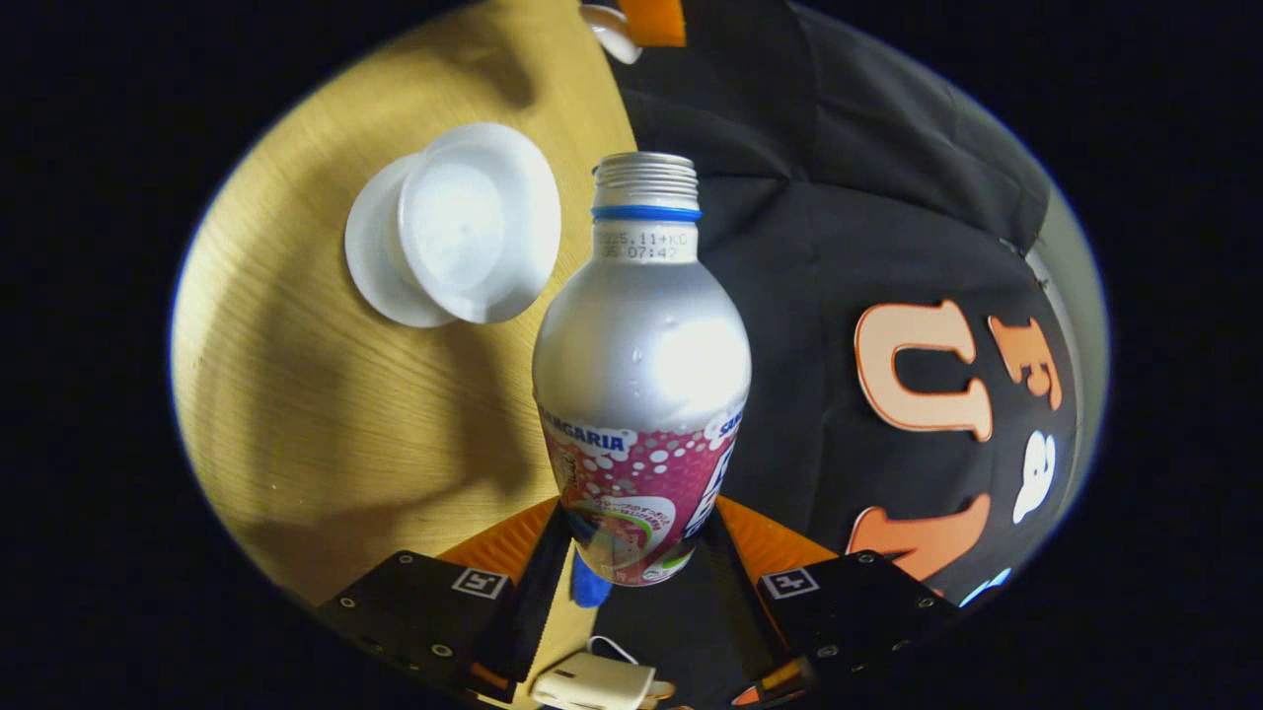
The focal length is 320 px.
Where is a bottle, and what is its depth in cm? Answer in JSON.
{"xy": [641, 346], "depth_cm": 7.0}
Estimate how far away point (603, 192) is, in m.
0.073
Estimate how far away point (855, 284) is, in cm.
52.3
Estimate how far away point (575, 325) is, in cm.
7.5
